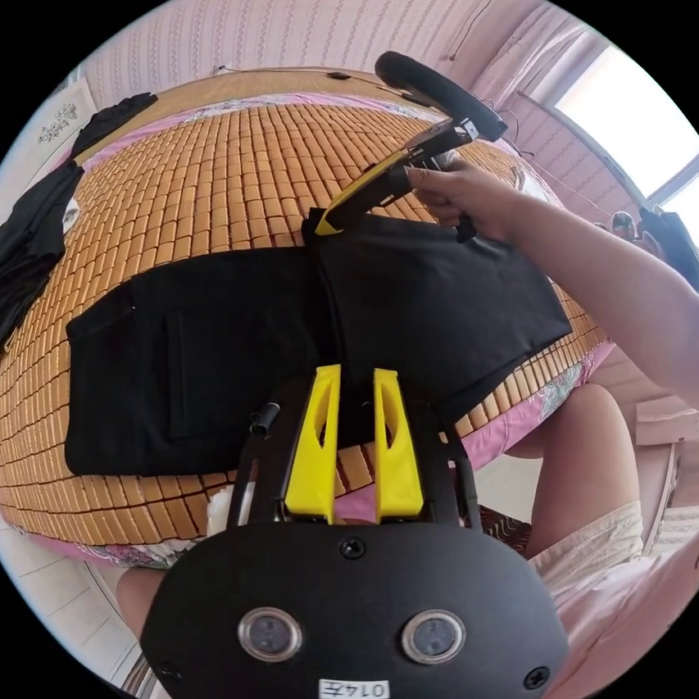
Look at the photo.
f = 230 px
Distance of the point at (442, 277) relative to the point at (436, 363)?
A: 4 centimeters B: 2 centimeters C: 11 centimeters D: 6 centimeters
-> C: 11 centimeters
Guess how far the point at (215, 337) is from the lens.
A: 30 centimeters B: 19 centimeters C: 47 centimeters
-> B: 19 centimeters
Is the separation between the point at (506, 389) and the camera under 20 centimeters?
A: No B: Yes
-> A: No
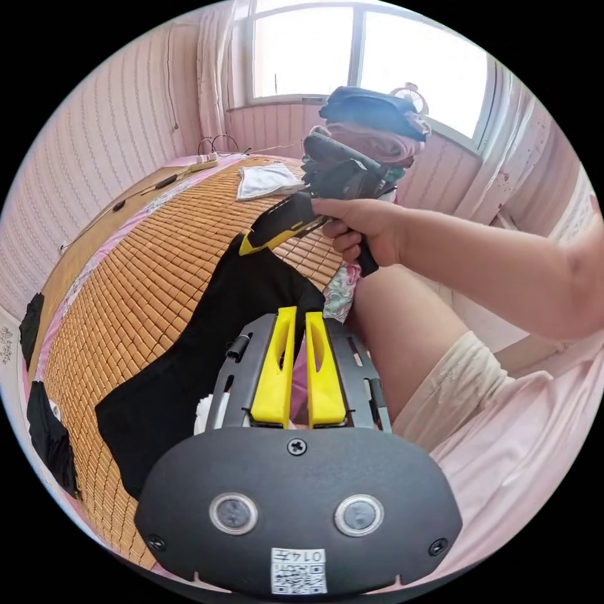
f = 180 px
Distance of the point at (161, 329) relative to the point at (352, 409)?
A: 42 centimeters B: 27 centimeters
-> A: 42 centimeters
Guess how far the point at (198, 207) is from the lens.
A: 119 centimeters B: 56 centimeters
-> B: 56 centimeters
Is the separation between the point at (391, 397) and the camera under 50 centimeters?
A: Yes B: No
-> A: Yes
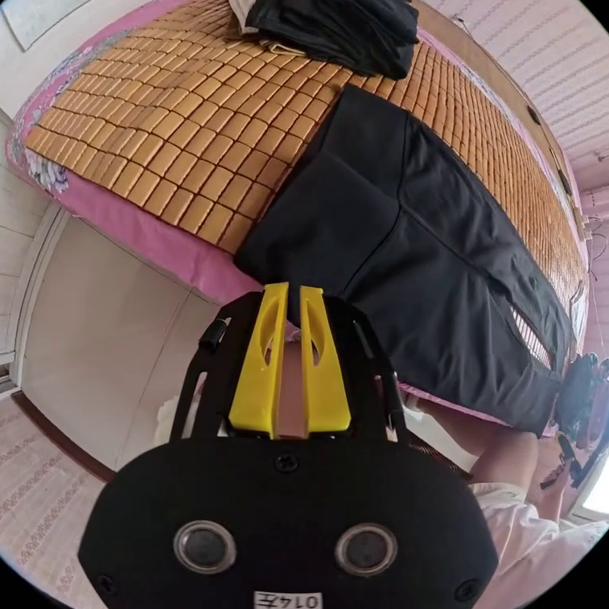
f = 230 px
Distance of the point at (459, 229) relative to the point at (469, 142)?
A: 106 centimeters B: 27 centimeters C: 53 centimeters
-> B: 27 centimeters
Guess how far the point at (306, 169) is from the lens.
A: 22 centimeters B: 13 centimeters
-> A: 22 centimeters
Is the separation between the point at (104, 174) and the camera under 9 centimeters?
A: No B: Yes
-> A: No
